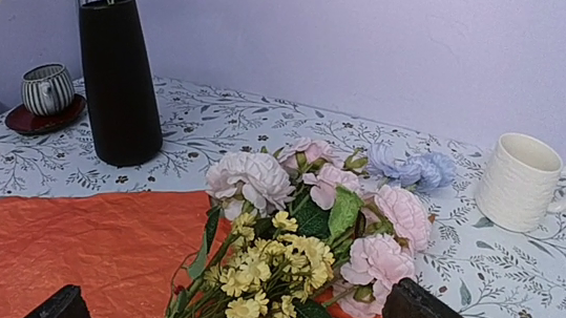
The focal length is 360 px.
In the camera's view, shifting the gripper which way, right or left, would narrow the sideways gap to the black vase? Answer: left
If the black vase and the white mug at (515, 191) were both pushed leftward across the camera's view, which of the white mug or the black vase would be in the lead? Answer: the black vase
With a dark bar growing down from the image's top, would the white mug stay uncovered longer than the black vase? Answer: yes
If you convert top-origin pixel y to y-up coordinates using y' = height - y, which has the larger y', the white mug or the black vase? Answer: the black vase
